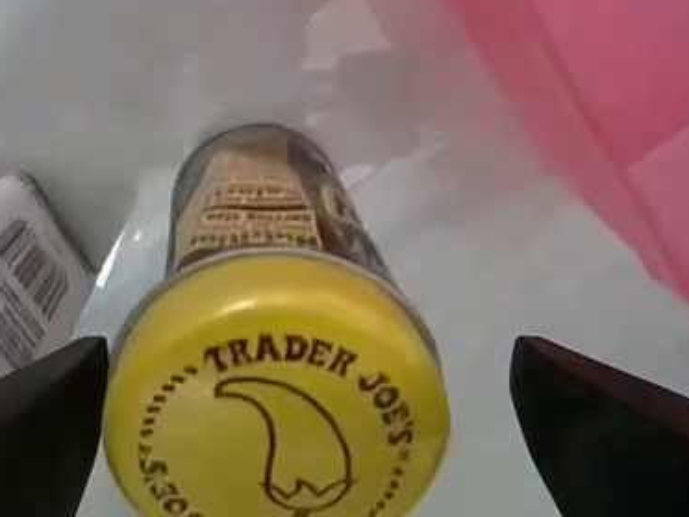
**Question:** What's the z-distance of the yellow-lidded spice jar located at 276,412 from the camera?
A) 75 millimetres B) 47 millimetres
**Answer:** A

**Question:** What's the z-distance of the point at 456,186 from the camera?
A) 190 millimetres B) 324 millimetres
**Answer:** A

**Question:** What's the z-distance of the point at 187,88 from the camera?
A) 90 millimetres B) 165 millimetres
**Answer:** B

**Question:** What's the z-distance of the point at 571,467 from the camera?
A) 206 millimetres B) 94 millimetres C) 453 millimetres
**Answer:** B

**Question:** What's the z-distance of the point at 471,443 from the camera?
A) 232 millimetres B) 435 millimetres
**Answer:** A

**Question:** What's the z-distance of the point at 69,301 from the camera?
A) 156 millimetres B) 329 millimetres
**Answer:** A

